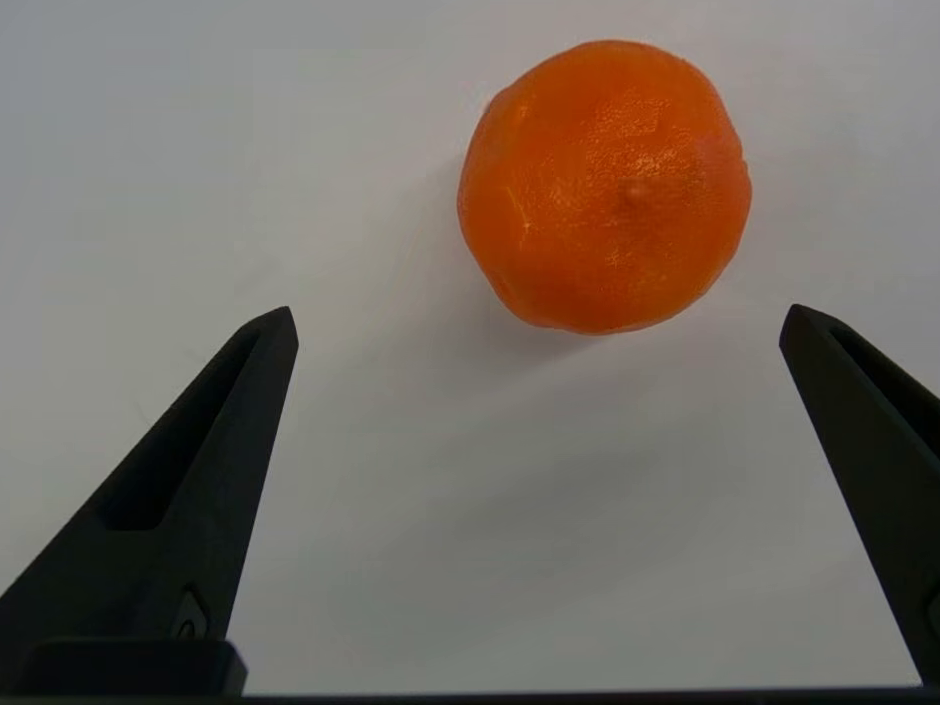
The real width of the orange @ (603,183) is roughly 6.8cm.
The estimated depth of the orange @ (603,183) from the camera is 14.0cm.
